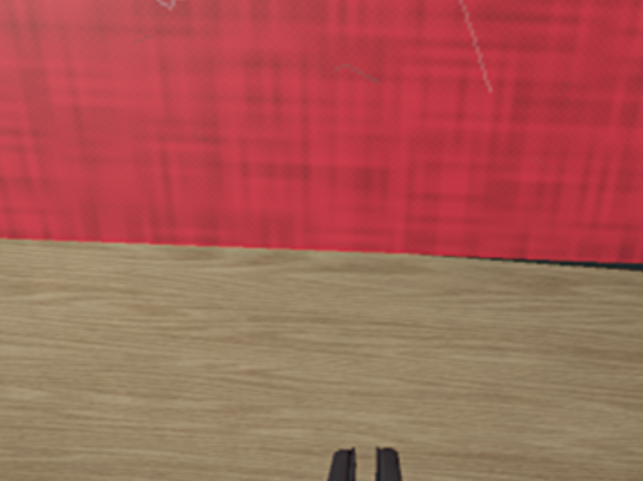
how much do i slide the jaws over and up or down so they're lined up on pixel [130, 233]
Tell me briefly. Move 6.1 centimeters to the left and 2.5 centimeters up.
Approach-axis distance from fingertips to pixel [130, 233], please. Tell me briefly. 4.9 centimeters.
